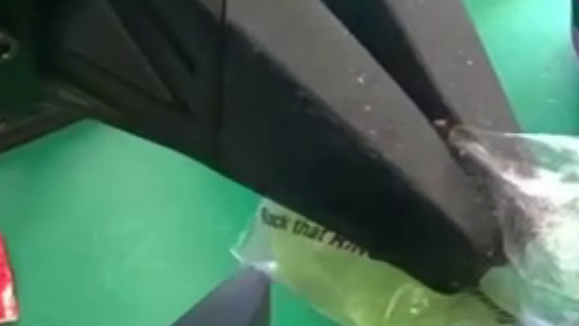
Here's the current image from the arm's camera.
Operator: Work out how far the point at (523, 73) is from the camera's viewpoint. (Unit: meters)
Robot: 0.468 meters.
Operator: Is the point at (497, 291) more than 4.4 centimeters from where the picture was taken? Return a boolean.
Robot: True
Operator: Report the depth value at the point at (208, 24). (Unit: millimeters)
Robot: 74 millimeters.
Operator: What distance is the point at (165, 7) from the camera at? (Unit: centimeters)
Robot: 7.7 centimeters.
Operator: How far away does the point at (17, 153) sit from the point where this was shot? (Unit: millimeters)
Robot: 499 millimeters.
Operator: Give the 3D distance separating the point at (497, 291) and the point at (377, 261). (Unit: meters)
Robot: 0.018 meters.
